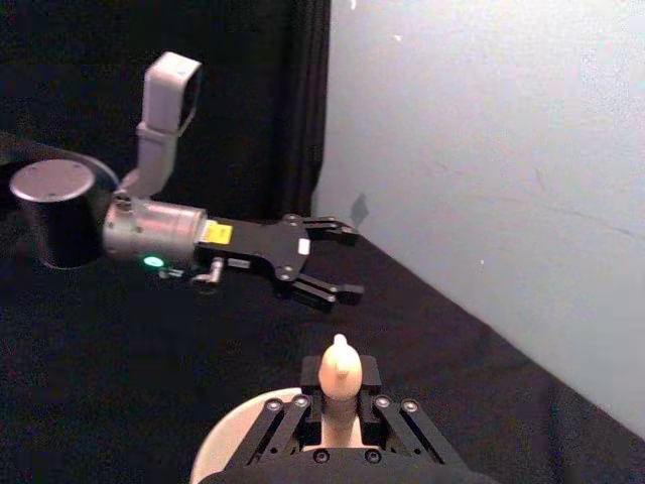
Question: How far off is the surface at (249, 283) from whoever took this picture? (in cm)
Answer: 57.4

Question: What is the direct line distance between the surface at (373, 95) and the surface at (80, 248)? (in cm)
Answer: 59.3

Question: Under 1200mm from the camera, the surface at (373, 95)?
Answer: Yes.

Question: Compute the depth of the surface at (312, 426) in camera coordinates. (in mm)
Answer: 129

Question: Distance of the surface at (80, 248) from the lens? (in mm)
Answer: 338

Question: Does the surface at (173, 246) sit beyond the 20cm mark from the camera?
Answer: Yes.

